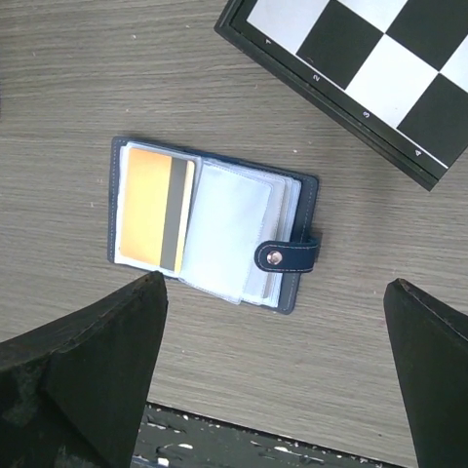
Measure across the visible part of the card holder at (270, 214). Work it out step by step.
Actual span ~ 10.1 cm
Opposite edges: (195, 286), (224, 156)
Apparent span = sqrt((224 - 195)**2 + (286 - 156)**2) = 133 px
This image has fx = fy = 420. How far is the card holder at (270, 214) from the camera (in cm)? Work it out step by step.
Depth = focal length * actual span / apparent span = 420 * 10.1 / 133 = 31.9 cm
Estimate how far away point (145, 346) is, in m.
0.126
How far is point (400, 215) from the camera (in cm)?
27.7
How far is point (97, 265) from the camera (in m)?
0.363
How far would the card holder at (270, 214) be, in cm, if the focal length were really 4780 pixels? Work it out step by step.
Depth = focal length * actual span / apparent span = 4780 * 10.1 / 133 = 363.0 cm
